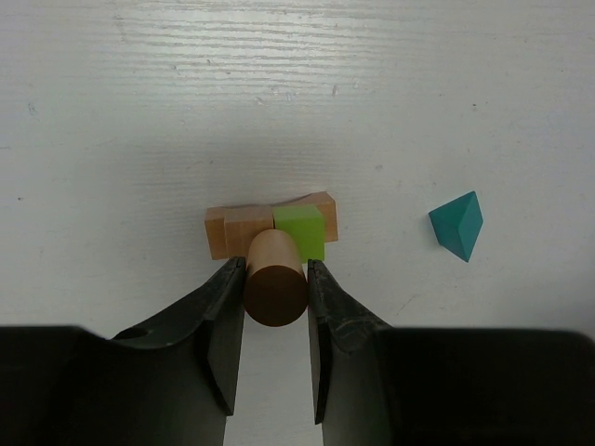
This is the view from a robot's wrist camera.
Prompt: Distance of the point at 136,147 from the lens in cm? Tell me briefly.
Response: Approximately 20.8 cm.

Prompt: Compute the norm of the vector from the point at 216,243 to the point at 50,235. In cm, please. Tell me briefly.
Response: Roughly 10.3 cm in a straight line.

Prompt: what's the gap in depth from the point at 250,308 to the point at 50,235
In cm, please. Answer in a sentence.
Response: That's about 8.2 cm.

